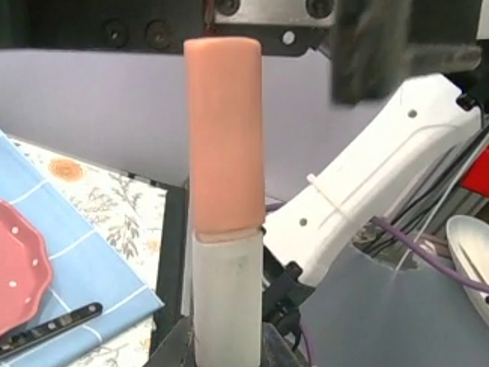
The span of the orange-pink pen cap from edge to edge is 1 centimetre.
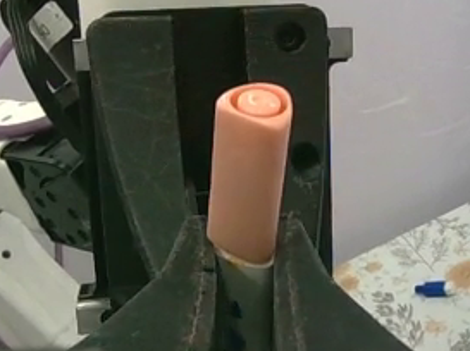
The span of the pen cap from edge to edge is 1 centimetre.
